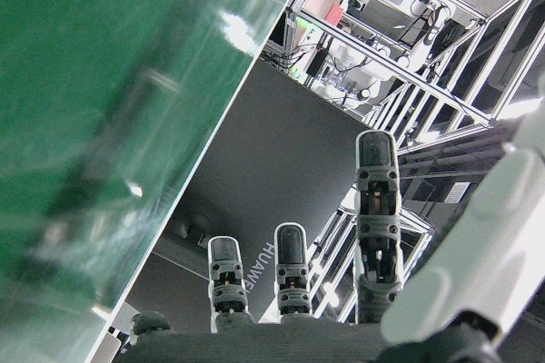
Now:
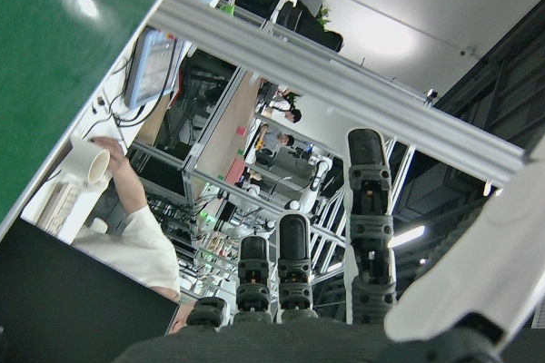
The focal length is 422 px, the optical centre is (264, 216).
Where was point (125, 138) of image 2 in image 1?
out of view
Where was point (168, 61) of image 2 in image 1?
out of view
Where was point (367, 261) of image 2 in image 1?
moved
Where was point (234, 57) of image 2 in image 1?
out of view
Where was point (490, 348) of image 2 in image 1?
on the gripper
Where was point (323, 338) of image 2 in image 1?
on the gripper
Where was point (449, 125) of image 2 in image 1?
out of view
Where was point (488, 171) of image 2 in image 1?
out of view
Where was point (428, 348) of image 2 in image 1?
on the gripper
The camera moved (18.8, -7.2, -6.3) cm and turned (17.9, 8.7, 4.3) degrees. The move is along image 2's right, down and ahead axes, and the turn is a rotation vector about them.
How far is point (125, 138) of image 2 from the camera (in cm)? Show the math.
Match in image 1: out of view, so can't triangulate
Depth by eye ≈ 104.1 cm
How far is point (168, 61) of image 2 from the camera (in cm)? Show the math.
Match in image 1: out of view, so can't triangulate
Depth by eye ≈ 101.4 cm
